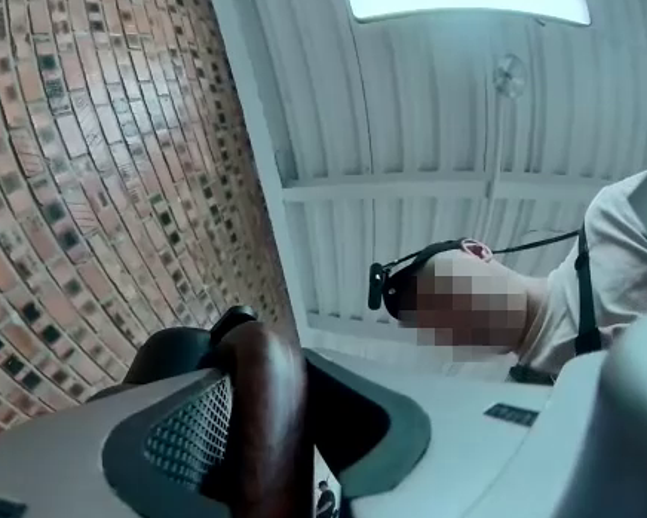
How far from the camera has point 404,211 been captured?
1.648m

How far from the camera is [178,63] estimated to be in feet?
1.757

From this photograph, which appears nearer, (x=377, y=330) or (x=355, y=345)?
(x=377, y=330)

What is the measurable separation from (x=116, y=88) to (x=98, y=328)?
70.9 centimetres

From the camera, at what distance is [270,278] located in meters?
1.420

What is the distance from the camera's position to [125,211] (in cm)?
46.1

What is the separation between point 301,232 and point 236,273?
100.7cm

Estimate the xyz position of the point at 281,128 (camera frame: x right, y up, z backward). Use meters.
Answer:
(-0.267, 0.947, -1.443)

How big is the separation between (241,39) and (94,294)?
4.758 feet

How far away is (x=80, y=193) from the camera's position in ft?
1.070

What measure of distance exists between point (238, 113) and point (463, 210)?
158.9cm

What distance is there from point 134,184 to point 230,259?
1.857ft

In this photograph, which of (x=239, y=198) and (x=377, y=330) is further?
(x=377, y=330)

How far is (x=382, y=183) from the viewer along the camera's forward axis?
1.376 metres

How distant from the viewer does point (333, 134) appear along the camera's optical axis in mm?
1416

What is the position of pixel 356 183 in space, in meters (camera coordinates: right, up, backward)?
(0.228, 0.483, -1.429)

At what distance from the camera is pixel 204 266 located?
2.665 feet

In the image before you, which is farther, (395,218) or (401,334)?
(401,334)

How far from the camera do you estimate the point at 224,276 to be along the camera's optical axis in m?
0.954

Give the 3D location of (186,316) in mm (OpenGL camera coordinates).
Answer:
(-507, -234, -732)

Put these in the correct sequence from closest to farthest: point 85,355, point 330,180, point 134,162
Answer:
point 85,355 → point 134,162 → point 330,180

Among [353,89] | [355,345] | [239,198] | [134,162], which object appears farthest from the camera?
[355,345]

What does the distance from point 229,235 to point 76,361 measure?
2.534 ft
